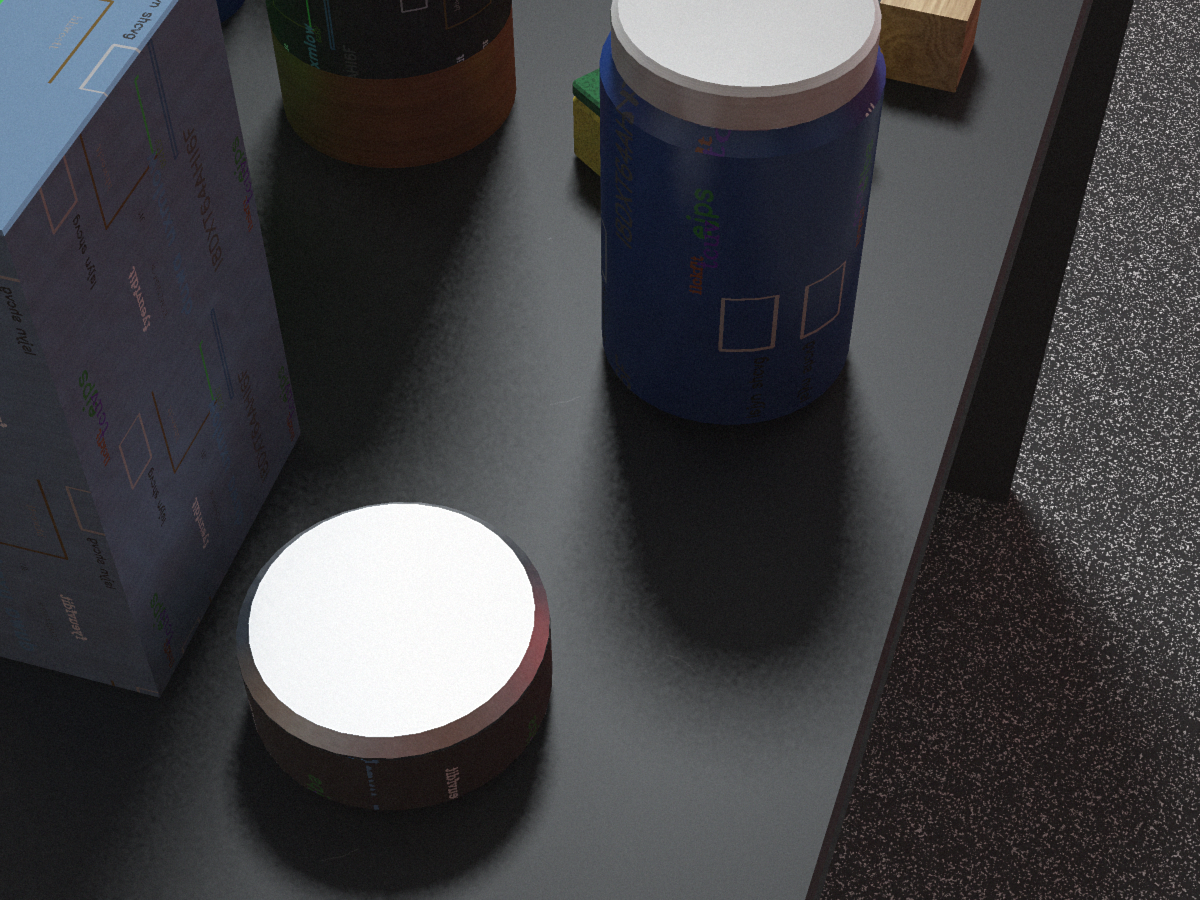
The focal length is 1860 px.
Measured in 3D, the distance from the can at pixel <396, 655> to the jar at pixel <735, 198> is 0.16 m.
Between the can at pixel <396, 655> and the block at pixel <928, 40>, the one that comes first in depth is the can.
Of the point at <434, 735> and the point at <294, 34>, the lower depth value goes to the point at <434, 735>.
The jar at pixel <735, 198> has a depth from the camera of 0.51 m.
The z-distance from the camera to the point at <409, 586> is 0.51 m.
